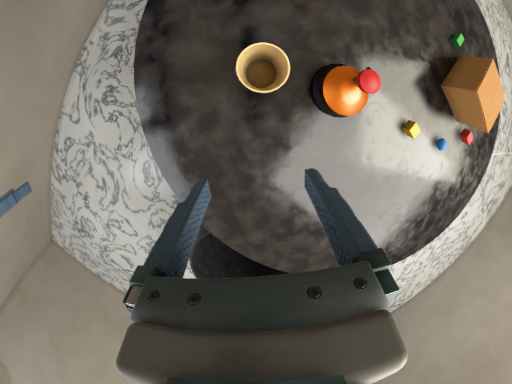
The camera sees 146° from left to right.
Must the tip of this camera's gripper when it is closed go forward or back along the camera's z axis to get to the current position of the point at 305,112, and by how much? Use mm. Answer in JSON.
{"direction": "forward", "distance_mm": 169}

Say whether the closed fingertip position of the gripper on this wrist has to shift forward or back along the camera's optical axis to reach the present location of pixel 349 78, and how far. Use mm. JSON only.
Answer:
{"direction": "forward", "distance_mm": 84}

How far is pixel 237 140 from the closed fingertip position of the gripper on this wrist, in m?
0.216

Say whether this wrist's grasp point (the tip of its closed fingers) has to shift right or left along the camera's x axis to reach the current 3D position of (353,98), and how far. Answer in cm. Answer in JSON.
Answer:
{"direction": "right", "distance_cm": 15.3}

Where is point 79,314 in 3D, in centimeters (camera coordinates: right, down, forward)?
(-194.2, 134.8, 129.1)

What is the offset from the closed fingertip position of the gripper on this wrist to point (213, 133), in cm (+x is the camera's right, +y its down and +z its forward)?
(-7.9, -10.1, 18.7)

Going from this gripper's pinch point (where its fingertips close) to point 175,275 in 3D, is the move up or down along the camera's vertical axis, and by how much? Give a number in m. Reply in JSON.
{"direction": "down", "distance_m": 0.049}

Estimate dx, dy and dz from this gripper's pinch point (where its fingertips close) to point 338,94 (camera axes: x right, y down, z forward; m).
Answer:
(0.126, -0.142, 0.098)

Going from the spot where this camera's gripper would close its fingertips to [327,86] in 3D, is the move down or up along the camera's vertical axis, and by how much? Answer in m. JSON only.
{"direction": "up", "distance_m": 0.155}

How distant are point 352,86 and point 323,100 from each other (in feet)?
0.179

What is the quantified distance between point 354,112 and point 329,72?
7.8 cm

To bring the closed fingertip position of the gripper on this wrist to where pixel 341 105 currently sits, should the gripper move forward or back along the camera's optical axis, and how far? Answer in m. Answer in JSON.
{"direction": "forward", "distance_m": 0.108}

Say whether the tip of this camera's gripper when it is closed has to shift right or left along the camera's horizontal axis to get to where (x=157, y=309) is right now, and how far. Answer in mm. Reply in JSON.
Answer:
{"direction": "left", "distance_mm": 32}

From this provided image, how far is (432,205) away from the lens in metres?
0.437

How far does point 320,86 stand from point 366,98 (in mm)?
81

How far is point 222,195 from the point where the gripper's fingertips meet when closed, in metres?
0.259

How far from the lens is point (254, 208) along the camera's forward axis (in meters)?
0.432

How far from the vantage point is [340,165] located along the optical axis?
0.385 m

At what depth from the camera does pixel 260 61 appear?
28.7cm

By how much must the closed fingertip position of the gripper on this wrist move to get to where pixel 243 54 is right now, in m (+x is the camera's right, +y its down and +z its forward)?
(-0.017, -0.173, 0.053)
